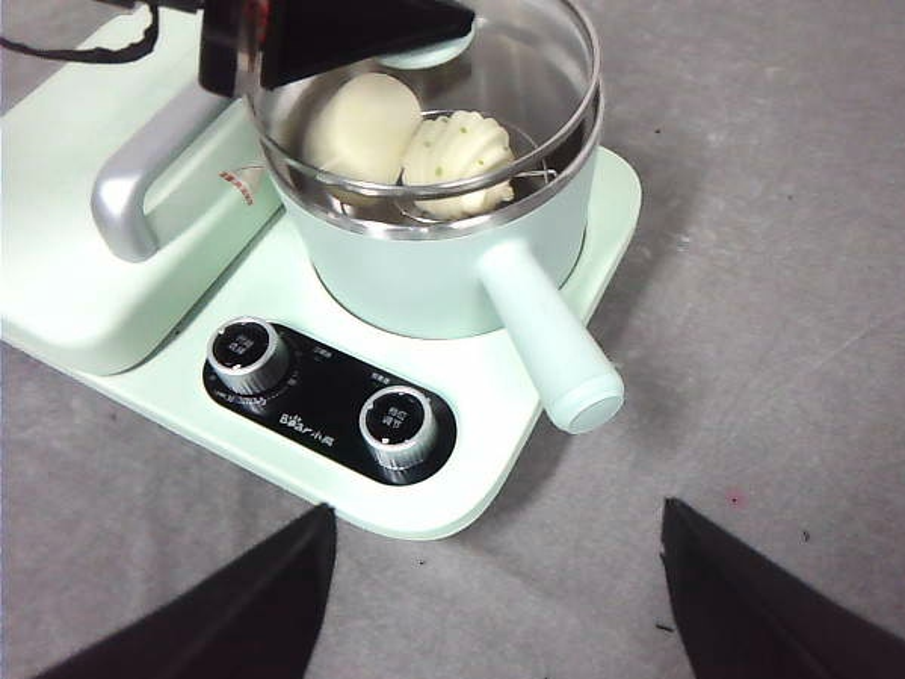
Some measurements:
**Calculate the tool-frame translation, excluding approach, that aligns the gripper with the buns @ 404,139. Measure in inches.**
1.8 in to the left and 2.1 in up

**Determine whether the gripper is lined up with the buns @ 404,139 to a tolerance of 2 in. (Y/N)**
N

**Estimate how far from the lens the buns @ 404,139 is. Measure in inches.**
around 13.1 in

